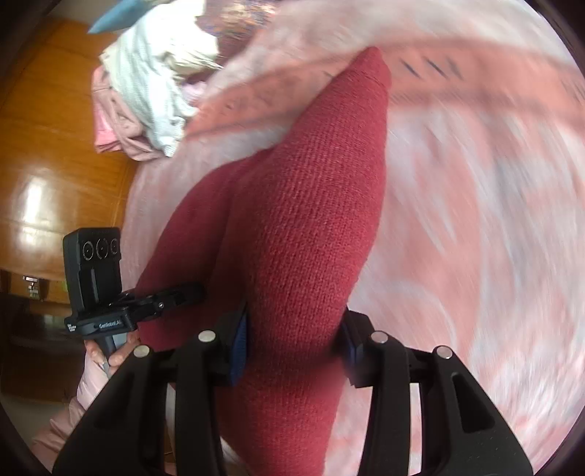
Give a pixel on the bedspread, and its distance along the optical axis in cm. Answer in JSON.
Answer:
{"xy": [475, 256], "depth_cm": 13.5}

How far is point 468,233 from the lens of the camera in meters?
0.14

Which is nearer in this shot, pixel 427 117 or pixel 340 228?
pixel 340 228

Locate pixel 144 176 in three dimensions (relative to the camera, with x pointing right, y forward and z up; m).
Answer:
(-0.547, 0.663, 0.232)

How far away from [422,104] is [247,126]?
10.28 inches

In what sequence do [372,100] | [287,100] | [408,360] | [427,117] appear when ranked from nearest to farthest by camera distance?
[408,360]
[372,100]
[427,117]
[287,100]

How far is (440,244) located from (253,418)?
176 mm

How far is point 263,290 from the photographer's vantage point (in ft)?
0.34

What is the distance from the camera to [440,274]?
0.15 metres

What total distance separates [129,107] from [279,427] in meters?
0.75

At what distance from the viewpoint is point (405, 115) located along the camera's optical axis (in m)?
0.18

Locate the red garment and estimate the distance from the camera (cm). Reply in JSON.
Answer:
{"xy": [311, 219], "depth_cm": 11.1}

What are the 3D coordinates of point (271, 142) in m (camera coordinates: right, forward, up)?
(-0.032, 0.291, 0.135)

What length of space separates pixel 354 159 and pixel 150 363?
14.2 cm

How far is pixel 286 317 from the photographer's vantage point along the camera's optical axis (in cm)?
9.7

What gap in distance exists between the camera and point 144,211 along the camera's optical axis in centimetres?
58.5

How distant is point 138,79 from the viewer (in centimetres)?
34.1

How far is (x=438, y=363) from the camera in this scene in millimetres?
62

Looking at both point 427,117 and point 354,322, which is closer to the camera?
point 354,322
